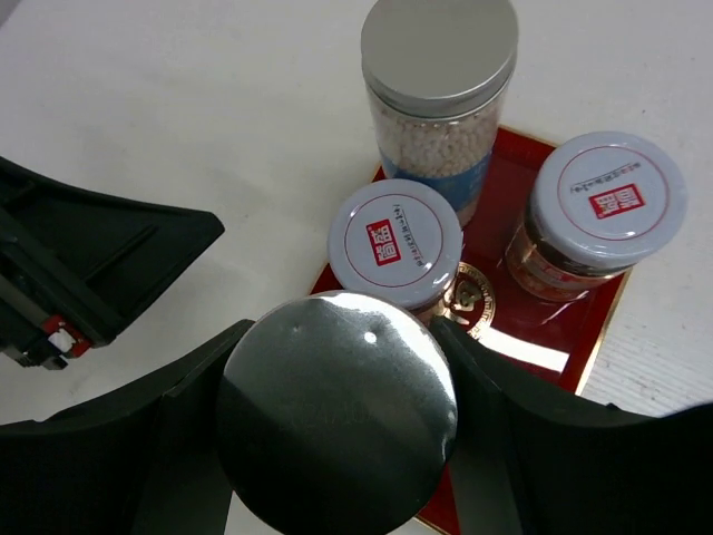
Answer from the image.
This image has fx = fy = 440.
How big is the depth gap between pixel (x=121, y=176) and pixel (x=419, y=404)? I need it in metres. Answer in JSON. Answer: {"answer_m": 0.255}
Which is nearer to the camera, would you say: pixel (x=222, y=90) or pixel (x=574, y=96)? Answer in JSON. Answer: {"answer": "pixel (x=574, y=96)"}
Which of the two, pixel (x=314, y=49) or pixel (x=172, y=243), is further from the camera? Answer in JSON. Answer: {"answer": "pixel (x=314, y=49)"}
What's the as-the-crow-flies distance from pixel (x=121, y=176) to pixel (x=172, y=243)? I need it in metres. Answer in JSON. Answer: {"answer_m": 0.189}
